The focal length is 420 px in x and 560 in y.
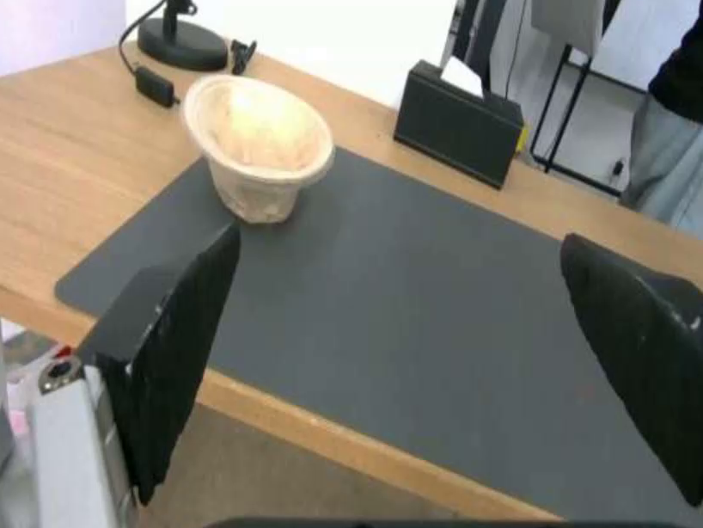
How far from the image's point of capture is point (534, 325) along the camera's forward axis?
43.5 cm

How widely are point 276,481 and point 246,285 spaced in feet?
2.868

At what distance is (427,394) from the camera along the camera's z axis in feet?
1.095

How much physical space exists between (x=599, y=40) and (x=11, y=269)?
1878 millimetres

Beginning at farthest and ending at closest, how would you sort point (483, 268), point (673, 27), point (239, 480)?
point (673, 27) → point (239, 480) → point (483, 268)

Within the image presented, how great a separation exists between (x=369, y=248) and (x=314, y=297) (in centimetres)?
9.9

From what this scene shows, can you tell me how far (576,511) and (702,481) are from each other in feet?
0.835

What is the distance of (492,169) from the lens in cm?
66.2

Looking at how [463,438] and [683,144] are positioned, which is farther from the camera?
[683,144]

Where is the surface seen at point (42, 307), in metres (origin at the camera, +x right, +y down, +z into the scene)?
(-0.220, 0.023, 0.303)

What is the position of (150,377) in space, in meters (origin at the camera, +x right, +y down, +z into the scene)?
(-0.042, 0.018, 0.089)

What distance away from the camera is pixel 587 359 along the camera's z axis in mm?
417

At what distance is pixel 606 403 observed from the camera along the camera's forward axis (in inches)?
14.86

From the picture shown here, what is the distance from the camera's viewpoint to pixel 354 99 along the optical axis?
790 millimetres

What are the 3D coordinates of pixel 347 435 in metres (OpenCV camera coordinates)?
(-0.002, 0.091, 0.296)

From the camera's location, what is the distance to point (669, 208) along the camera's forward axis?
4.023ft

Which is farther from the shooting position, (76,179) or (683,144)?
(683,144)

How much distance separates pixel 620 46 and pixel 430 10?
2.174 meters

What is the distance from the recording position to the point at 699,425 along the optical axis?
7.9 centimetres

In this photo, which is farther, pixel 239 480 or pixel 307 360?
pixel 239 480

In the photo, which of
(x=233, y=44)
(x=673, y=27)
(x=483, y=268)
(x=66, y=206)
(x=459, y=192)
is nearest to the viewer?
(x=66, y=206)

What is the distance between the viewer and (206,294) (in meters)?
0.114

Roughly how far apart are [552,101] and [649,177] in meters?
1.466
